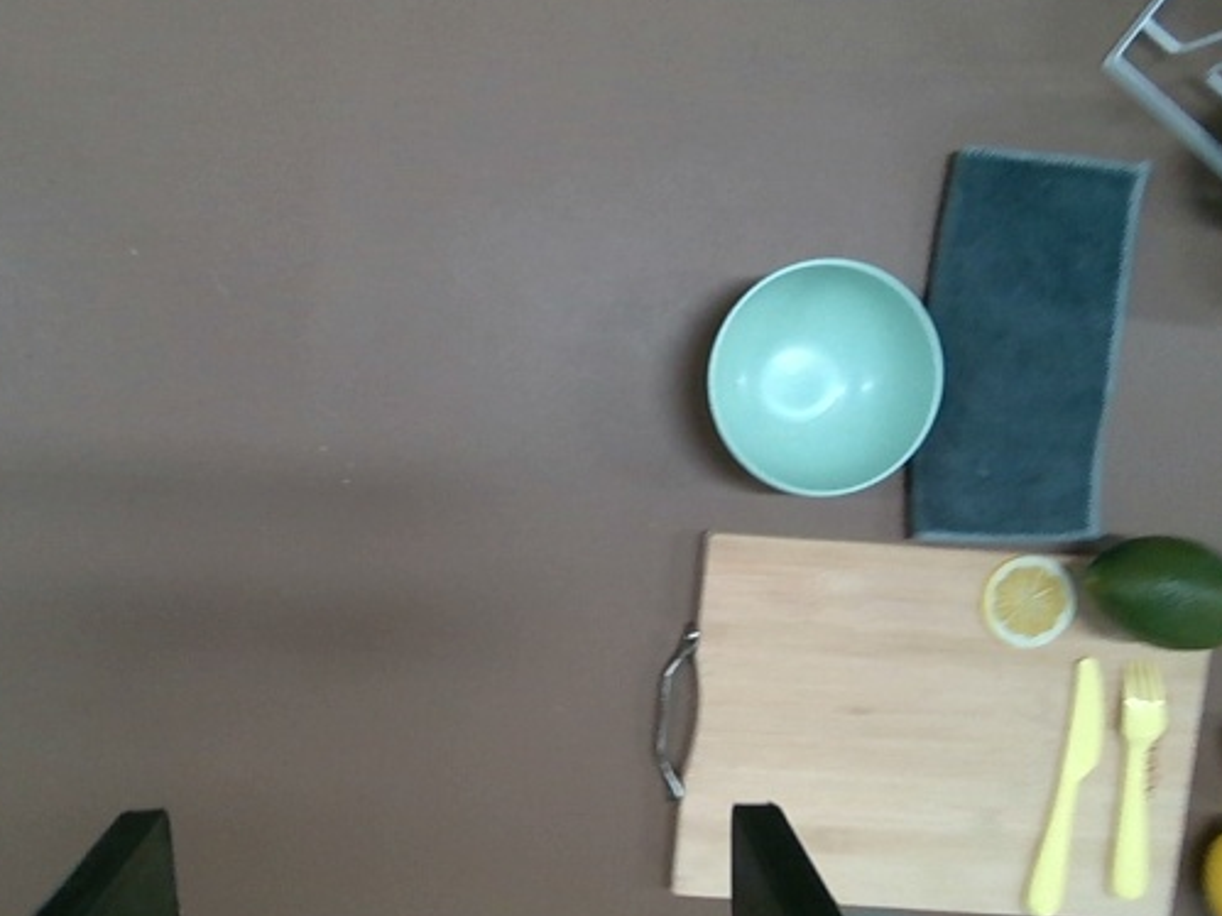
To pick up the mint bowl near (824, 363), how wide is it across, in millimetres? 131 mm
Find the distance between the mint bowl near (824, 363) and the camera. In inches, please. 22.5 in
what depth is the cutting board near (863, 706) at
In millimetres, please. 594 mm
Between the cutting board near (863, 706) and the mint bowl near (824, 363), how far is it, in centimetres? 21.6 cm
